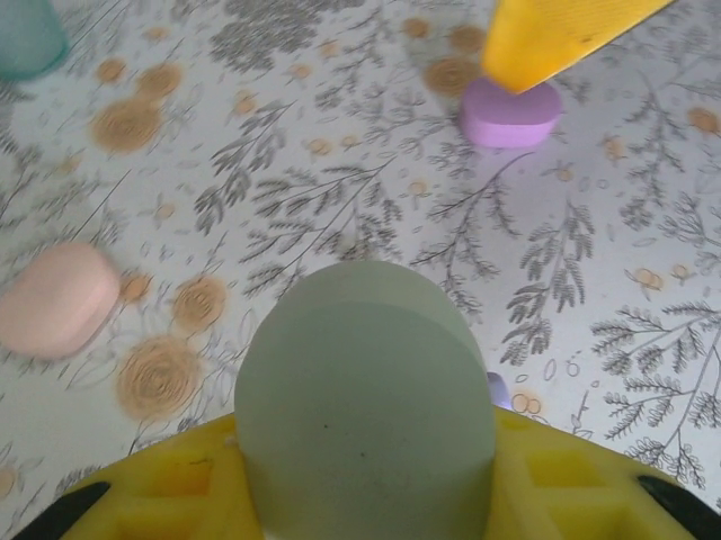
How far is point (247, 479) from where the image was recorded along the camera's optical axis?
6.6 cm

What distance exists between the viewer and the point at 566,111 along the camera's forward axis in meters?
0.28

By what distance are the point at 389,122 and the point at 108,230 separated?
18.2 centimetres

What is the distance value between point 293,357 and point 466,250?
194 millimetres

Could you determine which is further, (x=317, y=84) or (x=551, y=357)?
(x=317, y=84)

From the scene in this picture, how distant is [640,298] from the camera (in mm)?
229

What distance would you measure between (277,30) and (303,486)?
0.34m

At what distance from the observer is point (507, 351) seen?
218 millimetres

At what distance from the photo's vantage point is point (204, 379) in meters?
0.21

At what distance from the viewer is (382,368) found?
61 millimetres

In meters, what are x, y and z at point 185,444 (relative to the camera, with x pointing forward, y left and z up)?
(0.071, 0.029, -0.028)

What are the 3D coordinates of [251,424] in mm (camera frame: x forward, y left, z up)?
(63, 16, -22)

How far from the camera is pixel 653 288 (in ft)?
0.76

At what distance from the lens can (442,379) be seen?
6.2 centimetres

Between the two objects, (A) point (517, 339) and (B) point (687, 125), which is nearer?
(A) point (517, 339)

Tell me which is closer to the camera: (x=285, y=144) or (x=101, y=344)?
(x=101, y=344)

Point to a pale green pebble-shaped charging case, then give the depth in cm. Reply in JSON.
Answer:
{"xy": [366, 394], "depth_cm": 6.1}

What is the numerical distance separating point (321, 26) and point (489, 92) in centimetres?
14.6
